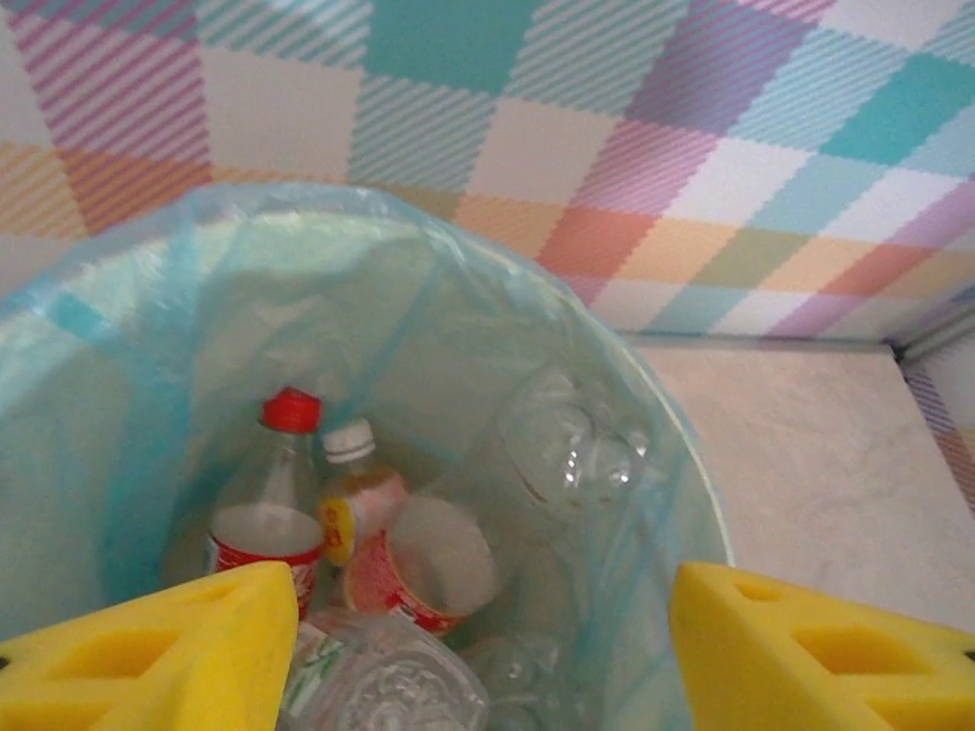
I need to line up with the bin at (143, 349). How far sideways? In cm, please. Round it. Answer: About 13 cm to the left.
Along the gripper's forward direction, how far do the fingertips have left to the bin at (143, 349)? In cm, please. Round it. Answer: About 14 cm.
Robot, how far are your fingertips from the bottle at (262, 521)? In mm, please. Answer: Around 244 mm to the bottle at (262, 521).
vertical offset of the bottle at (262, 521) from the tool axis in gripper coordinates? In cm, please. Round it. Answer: The gripper should go 13 cm down.
